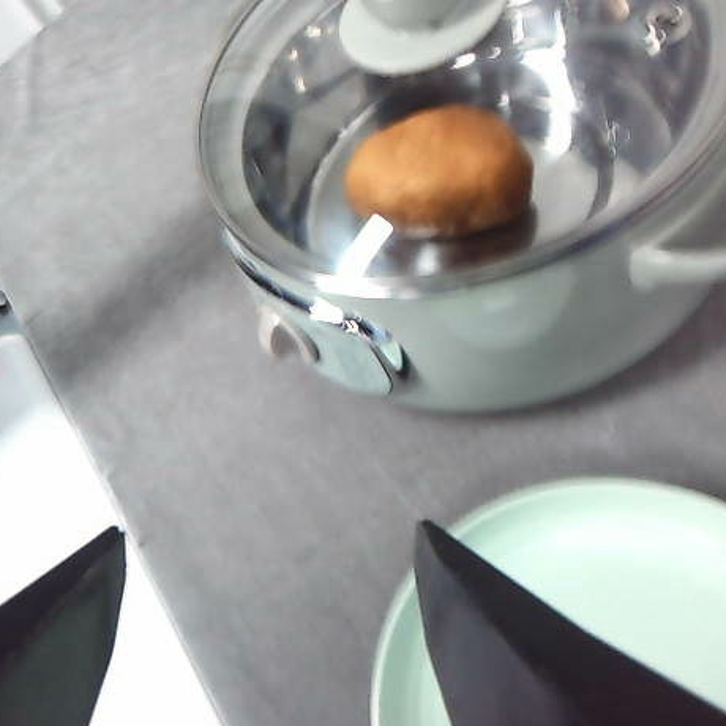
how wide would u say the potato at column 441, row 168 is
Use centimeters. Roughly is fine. Around 6 cm
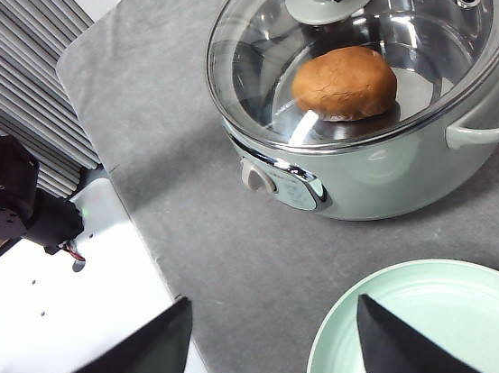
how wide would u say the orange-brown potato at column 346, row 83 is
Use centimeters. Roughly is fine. Around 6 cm
